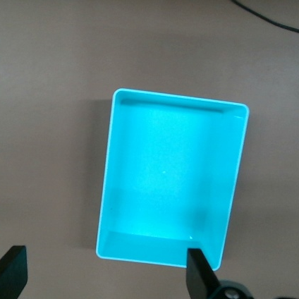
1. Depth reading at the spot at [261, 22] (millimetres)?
~579mm
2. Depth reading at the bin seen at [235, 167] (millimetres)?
~509mm
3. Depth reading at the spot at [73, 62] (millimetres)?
~560mm
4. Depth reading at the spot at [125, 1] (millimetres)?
~553mm
